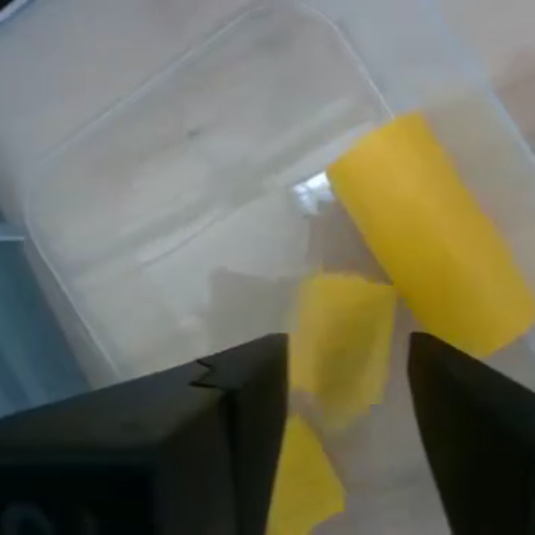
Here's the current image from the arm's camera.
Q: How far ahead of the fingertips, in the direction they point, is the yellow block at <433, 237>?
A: 17 mm.
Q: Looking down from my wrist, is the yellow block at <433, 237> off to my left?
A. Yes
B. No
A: B.
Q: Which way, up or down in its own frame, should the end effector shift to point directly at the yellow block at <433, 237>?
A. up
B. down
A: A.
